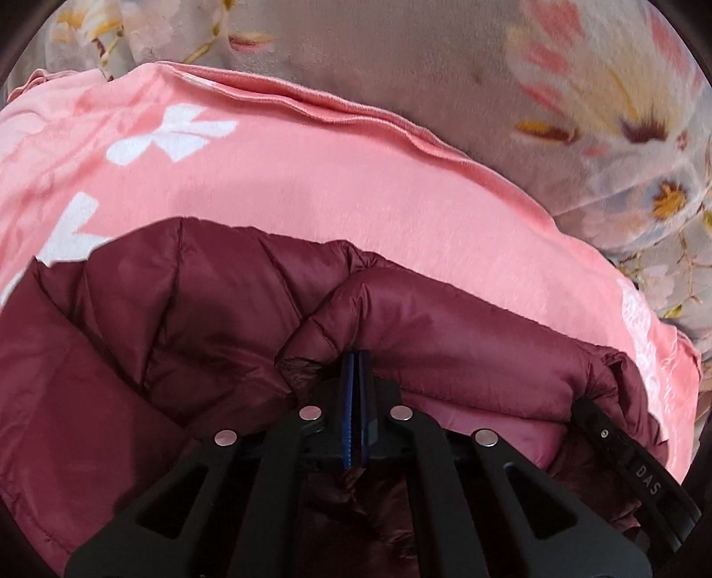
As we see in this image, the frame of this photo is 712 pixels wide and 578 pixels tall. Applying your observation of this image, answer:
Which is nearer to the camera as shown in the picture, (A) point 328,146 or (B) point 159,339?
(B) point 159,339

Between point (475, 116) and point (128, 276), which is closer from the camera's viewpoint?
point (128, 276)

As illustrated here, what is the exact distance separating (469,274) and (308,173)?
4.94 inches

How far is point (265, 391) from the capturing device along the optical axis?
10.2 centimetres

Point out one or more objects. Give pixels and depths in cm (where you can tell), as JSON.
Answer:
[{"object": "grey floral bedspread", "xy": [400, 53]}, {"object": "maroon quilted puffer jacket", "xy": [177, 311], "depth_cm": 9.9}, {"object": "pink blanket", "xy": [311, 177], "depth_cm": 17.1}]

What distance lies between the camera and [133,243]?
9.7cm

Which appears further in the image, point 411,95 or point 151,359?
point 411,95

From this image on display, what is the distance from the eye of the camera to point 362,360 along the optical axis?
0.107 metres

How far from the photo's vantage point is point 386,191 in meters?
0.180

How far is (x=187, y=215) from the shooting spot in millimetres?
135

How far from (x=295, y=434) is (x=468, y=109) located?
0.232 metres

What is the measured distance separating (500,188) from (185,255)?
25.4cm

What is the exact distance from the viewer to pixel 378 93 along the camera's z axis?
0.597 feet

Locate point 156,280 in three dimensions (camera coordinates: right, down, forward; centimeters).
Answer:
(-8.8, -0.3, 9.8)

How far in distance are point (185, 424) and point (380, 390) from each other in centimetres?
8.0

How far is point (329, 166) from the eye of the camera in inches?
7.13

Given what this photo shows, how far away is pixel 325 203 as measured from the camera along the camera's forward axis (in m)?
0.162

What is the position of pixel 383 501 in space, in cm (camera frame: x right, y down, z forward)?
(0.9, 7.4, 7.3)
